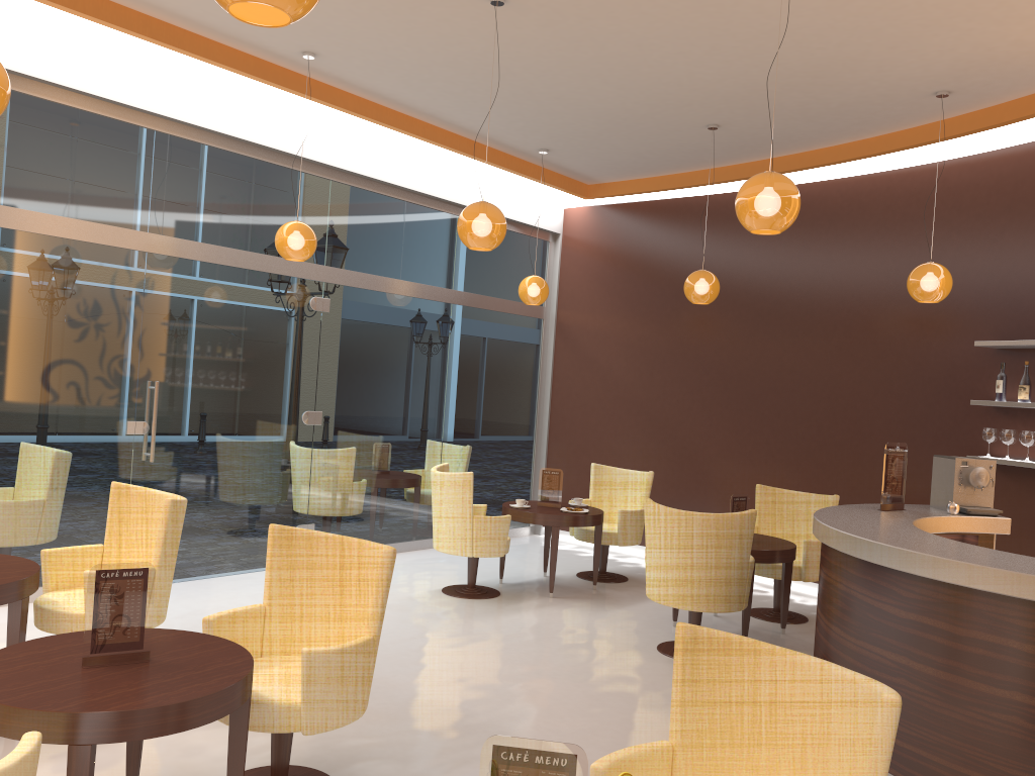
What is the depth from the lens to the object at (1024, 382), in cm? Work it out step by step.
Opposite edges: (1024, 361), (1024, 403)
True span across the line of sight: about 30.6 cm
Span in pixels = 403 - 361 = 42 px
Focal length: about 900 px
Distance = focal length * true span / span in pixels = 900 * 30.6 / 42 = 655.7 cm
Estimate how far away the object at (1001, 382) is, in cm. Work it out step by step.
Opposite edges: (1002, 363), (1002, 402)
True span across the line of sight: about 28.8 cm
Span in pixels = 402 - 363 = 39 px
Distance = focal length * true span / span in pixels = 900 * 28.8 / 39 = 664.6 cm
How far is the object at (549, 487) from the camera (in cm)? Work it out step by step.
Opposite edges: (552, 468), (550, 502)
True span across the line of sight: about 29.5 cm
Span in pixels = sqrt((552 - 550)^2 + (502 - 468)^2) = 34 px
Distance = focal length * true span / span in pixels = 900 * 29.5 / 34 = 780.9 cm
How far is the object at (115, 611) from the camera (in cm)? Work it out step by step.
Opposite edges: (115, 568), (115, 664)
True span across the line of sight: about 31.9 cm
Span in pixels = 664 - 568 = 96 px
Distance = focal length * true span / span in pixels = 900 * 31.9 / 96 = 299.1 cm
